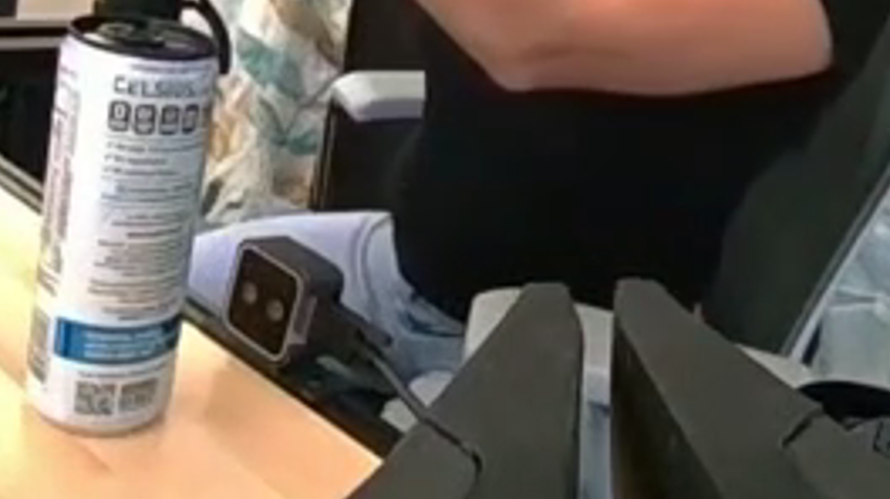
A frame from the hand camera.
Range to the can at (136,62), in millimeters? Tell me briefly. Measured from the camera, the can at (136,62) is 393 millimeters away.
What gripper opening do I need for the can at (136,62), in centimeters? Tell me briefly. The physical width of the can at (136,62) comes out to 5.6 centimeters.
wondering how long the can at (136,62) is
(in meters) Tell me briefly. Taking its longest dimension, the can at (136,62) measures about 0.164 meters.
